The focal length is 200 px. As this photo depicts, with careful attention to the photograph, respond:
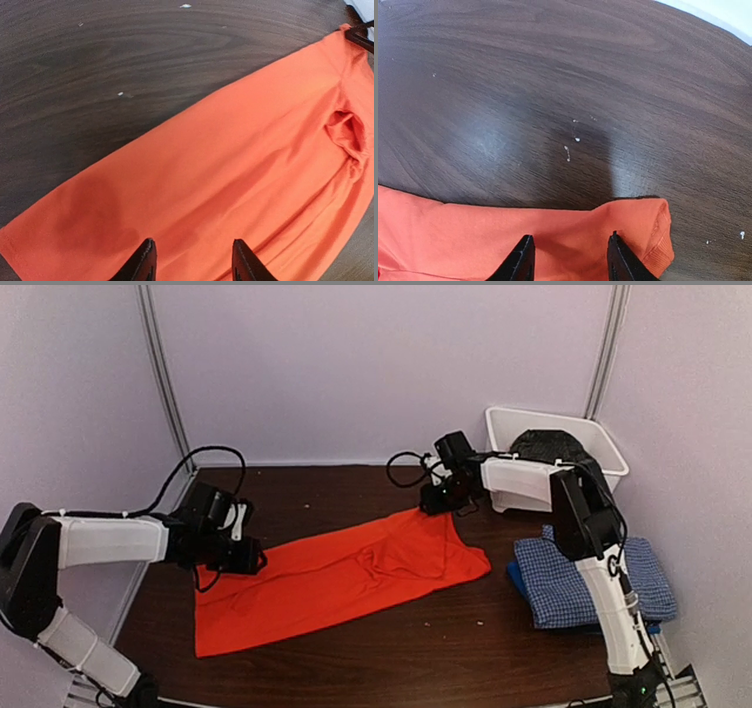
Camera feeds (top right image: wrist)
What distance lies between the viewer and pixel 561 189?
113mm

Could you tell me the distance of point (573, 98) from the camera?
0.124m

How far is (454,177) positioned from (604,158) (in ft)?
0.340

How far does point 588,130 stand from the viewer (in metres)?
0.118

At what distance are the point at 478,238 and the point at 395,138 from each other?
131 millimetres

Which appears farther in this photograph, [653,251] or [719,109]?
[719,109]

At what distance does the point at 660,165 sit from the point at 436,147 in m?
0.158

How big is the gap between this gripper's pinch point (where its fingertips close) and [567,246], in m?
0.004

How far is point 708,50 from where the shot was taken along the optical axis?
119mm

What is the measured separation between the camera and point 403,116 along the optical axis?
14.3 centimetres

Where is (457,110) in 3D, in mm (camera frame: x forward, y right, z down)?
(134, -84, -22)

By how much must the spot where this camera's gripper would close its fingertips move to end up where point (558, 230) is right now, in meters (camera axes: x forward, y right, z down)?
(0.006, -0.007, -0.006)

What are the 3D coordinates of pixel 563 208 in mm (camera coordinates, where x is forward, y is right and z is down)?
(111, -2, 40)

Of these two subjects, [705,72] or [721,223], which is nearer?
[721,223]

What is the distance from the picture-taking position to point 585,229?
9.4 cm

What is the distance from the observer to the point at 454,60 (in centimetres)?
14.6

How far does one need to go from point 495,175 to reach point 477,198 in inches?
0.83

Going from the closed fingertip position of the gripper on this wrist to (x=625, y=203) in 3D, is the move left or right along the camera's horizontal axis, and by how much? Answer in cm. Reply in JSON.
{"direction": "right", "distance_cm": 2.8}

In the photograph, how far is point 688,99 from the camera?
0.114m

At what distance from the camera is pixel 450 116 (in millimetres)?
134

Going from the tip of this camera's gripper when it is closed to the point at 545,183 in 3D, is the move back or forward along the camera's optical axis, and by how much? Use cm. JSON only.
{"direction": "forward", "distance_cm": 2.3}

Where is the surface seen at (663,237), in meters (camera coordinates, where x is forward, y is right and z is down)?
(0.088, 0.051, 0.052)

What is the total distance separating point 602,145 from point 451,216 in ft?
0.355

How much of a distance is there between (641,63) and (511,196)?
4.82 inches

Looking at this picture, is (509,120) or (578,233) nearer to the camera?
(578,233)
